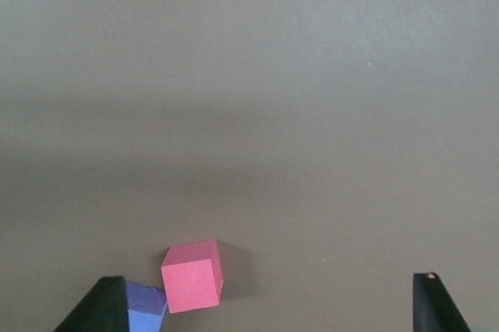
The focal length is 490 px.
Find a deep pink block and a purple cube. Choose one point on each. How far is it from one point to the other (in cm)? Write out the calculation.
Deep pink block: at (190, 268), depth ≈ 56.4 cm
Purple cube: at (145, 299), depth ≈ 59.4 cm
Gap in the image plane ≈ 8.0 cm
Depth gap = 59.4 - 56.4 = 3.0 cm
Straight-line distance = √(gap in the image plane² + depth gap²) = √(8.0² + 3.0²) = 8.5 cm
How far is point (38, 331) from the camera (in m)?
0.63
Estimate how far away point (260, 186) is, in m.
0.62
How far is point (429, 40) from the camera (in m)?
0.60
